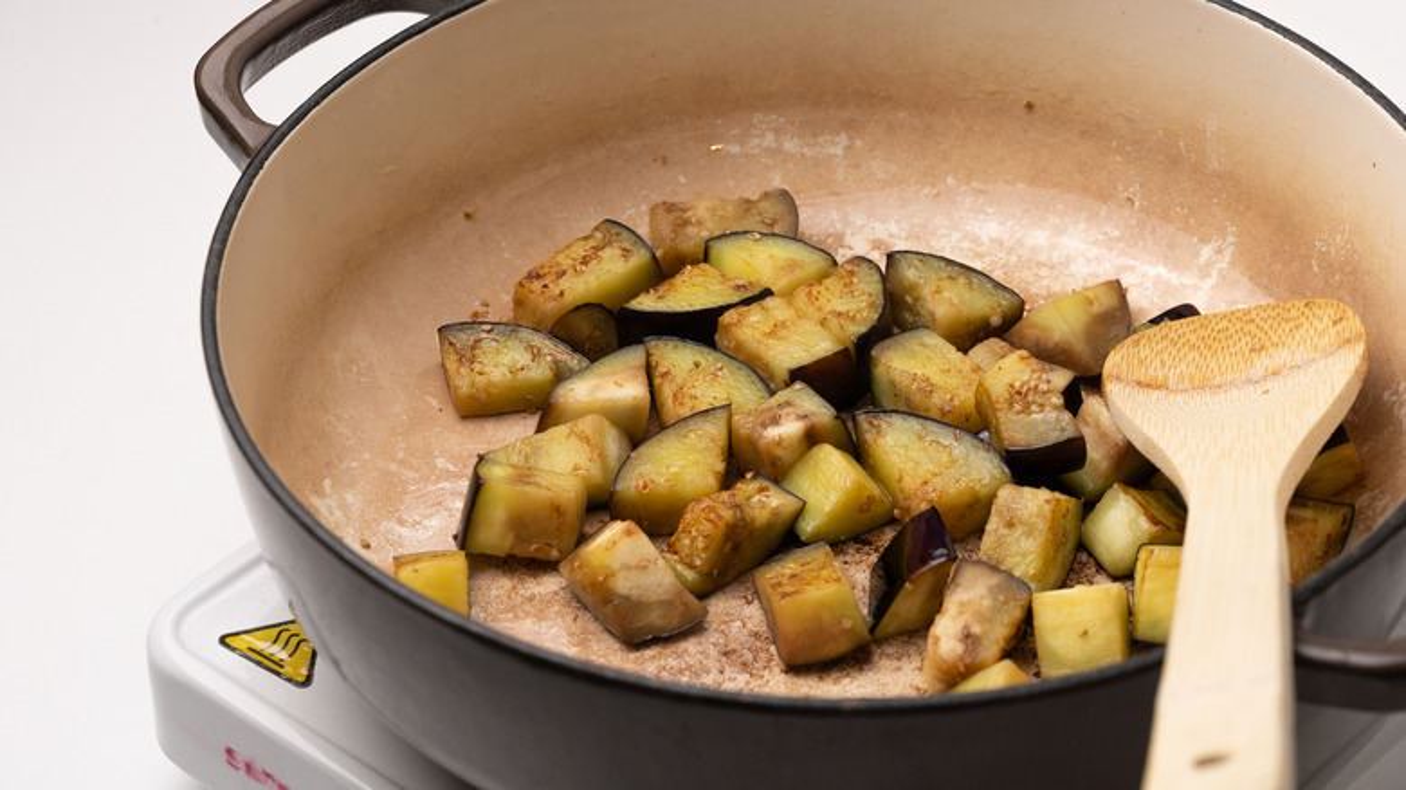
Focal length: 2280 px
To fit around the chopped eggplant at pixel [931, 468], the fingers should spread twenty-three millimetres.
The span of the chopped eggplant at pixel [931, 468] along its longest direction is thirty-five millimetres.
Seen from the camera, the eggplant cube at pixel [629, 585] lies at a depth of four hundred eighty-one millimetres.
